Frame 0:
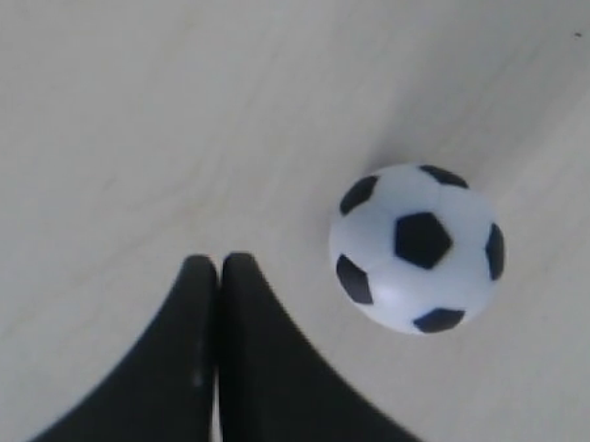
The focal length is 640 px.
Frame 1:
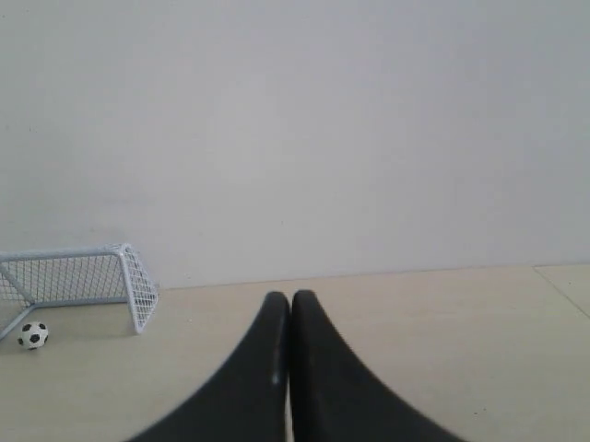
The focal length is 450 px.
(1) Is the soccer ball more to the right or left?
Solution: left
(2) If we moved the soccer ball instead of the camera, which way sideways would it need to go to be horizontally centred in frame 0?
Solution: left
